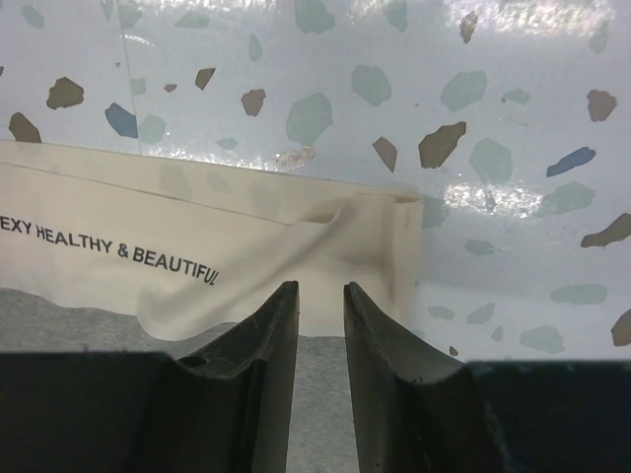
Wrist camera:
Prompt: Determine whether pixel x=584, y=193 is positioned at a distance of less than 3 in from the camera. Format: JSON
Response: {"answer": false}

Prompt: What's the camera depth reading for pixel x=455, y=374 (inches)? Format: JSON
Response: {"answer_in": 1.5}

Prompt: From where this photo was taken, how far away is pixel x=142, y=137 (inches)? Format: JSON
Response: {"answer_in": 6.3}

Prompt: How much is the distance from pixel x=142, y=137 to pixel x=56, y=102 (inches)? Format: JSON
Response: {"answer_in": 1.5}

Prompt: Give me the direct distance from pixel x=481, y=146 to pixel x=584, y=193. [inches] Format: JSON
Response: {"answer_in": 1.7}

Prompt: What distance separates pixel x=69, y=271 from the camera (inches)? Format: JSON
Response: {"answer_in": 7.9}

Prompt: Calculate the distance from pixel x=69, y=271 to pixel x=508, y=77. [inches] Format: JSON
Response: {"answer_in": 8.6}

